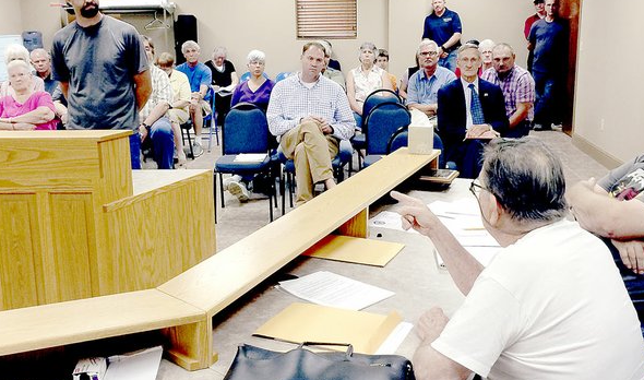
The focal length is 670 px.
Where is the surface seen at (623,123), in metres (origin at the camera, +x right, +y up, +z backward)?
(2.89, 0.63, -6.45)

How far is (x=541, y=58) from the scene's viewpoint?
9492 millimetres

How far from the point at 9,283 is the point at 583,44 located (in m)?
7.37

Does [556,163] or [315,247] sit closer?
[556,163]

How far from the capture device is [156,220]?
3.07m

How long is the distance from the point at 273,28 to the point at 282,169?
19.8 feet

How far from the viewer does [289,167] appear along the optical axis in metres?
5.15

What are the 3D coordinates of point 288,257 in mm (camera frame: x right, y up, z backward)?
(-101, -205, -2051)

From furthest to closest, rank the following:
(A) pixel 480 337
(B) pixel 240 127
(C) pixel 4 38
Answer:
1. (C) pixel 4 38
2. (B) pixel 240 127
3. (A) pixel 480 337

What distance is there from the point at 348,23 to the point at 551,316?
32.6ft

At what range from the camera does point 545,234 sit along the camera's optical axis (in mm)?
1396

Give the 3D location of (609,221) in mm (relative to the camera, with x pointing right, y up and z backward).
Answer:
(956, -104, -2230)

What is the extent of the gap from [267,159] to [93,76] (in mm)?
1710

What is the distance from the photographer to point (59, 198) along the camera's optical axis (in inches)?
108

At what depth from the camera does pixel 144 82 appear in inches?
149

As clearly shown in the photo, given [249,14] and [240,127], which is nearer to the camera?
[240,127]

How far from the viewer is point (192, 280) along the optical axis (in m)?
1.81

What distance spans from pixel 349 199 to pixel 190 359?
1.32m

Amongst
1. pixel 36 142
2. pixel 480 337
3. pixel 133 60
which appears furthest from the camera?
pixel 133 60

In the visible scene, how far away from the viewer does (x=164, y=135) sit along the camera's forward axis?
5.75 meters

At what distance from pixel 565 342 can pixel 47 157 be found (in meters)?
2.13

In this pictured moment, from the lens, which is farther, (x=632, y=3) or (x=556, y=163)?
(x=632, y=3)

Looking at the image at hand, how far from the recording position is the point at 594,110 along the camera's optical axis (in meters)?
7.59
